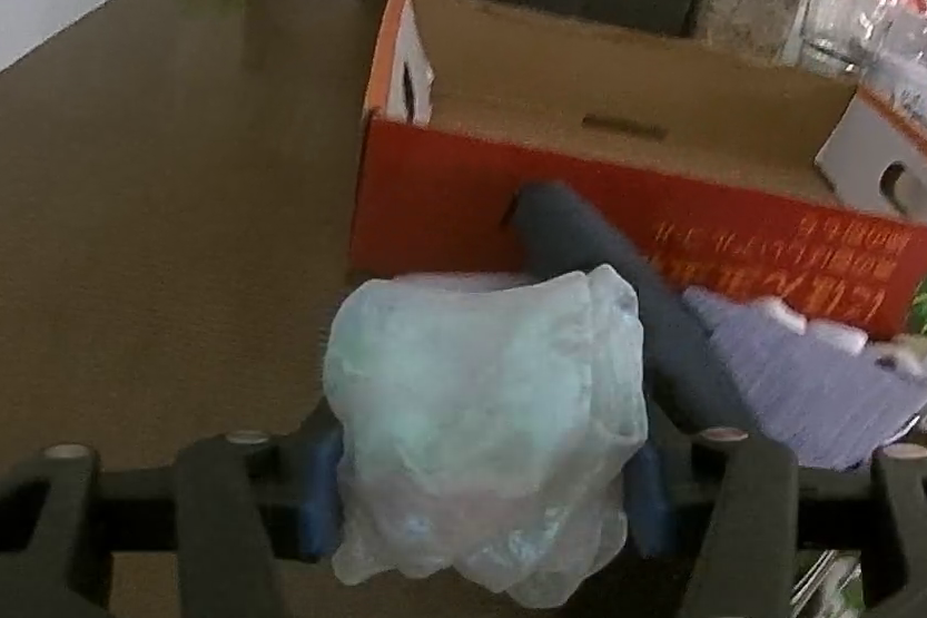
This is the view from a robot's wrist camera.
**Which is farther out, the plastic bag at 493,417 or the cardboard box at 926,241?
Options: the plastic bag | the cardboard box**
the cardboard box

**Tell me the width of the plastic bag at 493,417 in the real world.
Options: 6.5 inches | 0.9 inches | 3.4 inches | 1.8 inches**
1.8 inches

